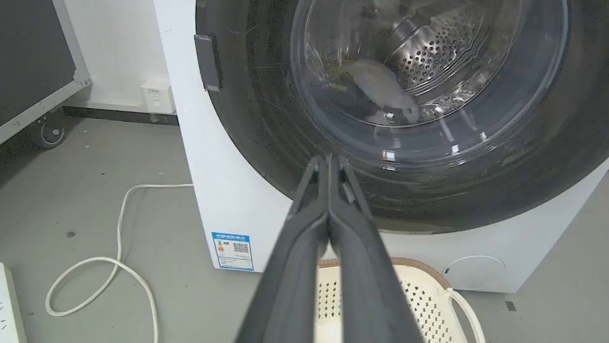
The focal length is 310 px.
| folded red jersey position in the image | no folded red jersey in view |
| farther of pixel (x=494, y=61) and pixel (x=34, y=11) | pixel (x=34, y=11) |
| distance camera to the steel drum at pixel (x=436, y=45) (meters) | 0.358 |
